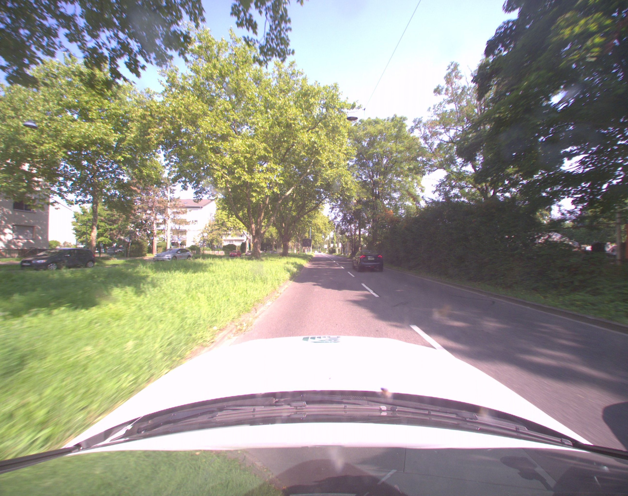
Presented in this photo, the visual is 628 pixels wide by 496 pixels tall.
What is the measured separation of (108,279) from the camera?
7451mm

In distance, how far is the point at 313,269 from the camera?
19.0 meters

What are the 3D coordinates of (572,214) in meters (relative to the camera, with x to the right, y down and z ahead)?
(7.82, -0.97, 7.24)

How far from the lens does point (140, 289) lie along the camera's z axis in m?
5.74

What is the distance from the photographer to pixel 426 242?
508 inches

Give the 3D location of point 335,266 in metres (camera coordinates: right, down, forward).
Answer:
(1.58, 1.87, 22.02)

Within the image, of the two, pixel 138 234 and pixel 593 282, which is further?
pixel 138 234

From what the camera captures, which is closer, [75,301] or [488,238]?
[75,301]

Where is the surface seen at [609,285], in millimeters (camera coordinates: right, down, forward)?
(6819, 896, 5507)

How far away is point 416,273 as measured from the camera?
1411 centimetres

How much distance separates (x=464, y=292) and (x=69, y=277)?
12883 millimetres

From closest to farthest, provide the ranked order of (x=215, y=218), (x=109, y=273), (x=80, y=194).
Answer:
1. (x=109, y=273)
2. (x=80, y=194)
3. (x=215, y=218)

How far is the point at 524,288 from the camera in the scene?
7.28 m

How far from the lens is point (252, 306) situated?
238 inches

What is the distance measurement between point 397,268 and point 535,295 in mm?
10461

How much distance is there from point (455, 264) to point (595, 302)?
5.49 meters

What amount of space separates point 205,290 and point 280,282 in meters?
4.20

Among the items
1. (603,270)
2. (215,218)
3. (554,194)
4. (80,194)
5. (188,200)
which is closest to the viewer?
(603,270)

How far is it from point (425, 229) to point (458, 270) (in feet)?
10.7

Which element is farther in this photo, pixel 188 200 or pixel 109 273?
pixel 188 200

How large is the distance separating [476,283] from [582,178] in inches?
179

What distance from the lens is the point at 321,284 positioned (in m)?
11.0

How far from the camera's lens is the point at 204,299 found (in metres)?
5.37
